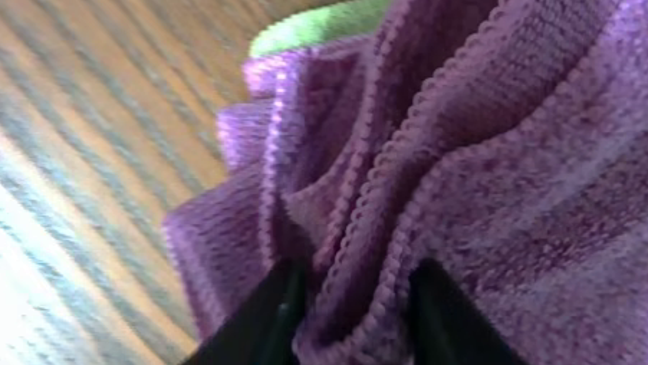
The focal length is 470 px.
Query: Depth reading at the lilac cloth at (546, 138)?
(1) 9.4cm
(2) 14.3cm
(3) 6.2cm
Result: 1
Query: Based on the hand-eye camera, up or down to aim at the lilac cloth?
(1) up
(2) down
Result: 1
Query: On which side, left or right, of the fingers is the lilac cloth?
(1) left
(2) right
Result: 2
